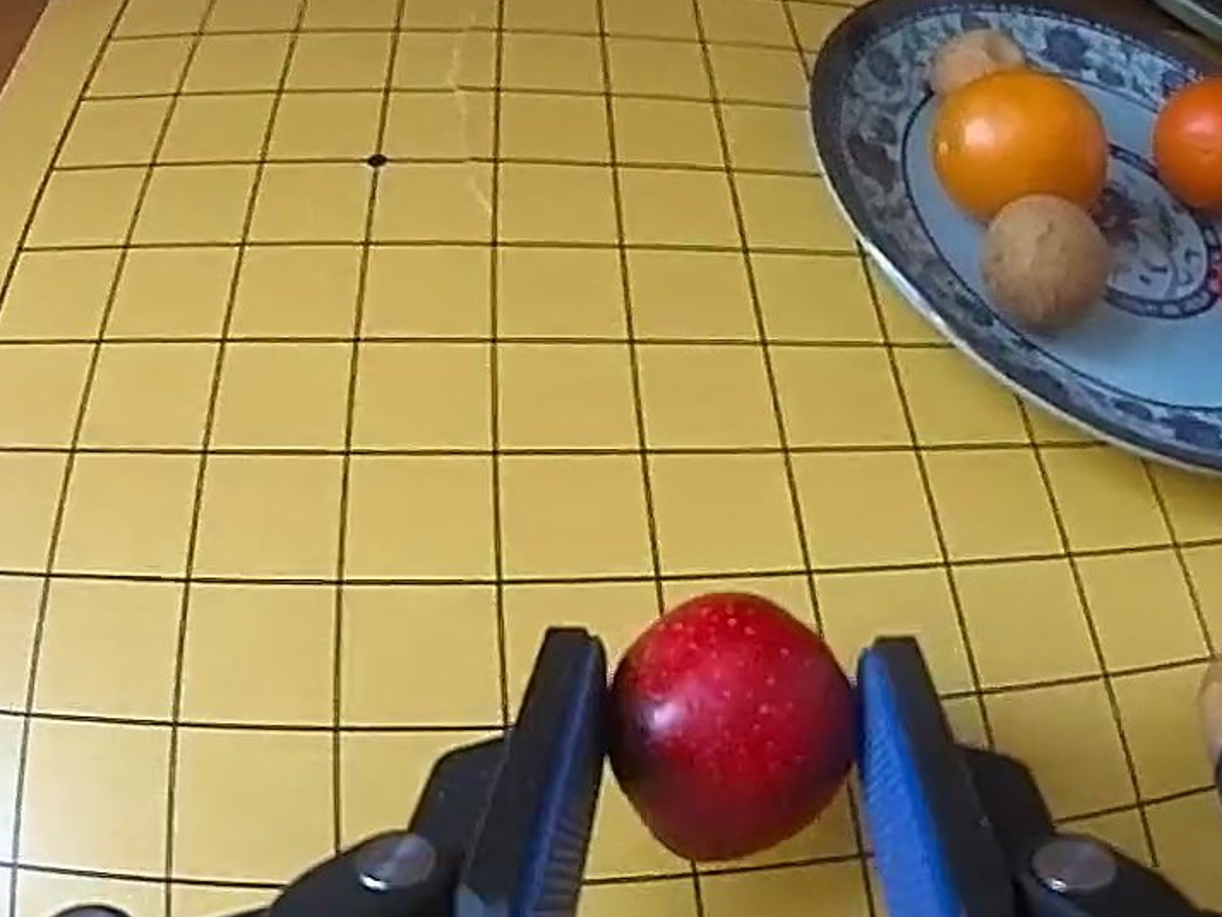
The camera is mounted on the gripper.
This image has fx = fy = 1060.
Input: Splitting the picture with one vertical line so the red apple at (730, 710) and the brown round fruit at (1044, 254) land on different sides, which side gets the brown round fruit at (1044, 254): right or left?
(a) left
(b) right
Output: b
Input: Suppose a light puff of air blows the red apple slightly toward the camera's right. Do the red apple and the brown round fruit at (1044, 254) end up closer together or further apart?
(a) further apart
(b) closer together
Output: b
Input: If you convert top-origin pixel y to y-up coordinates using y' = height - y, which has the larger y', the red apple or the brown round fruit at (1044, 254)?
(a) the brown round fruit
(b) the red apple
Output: a
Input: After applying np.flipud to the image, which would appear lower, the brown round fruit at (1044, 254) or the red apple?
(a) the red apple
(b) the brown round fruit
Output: b
